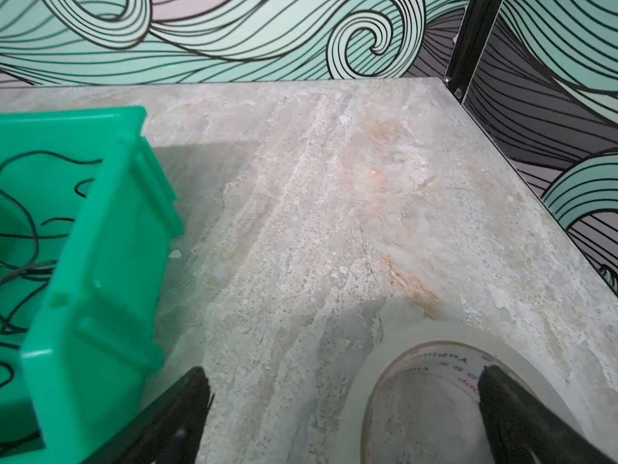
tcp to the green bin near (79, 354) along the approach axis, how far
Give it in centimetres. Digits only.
0.5
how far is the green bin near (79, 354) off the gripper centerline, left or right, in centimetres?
left: 9.1
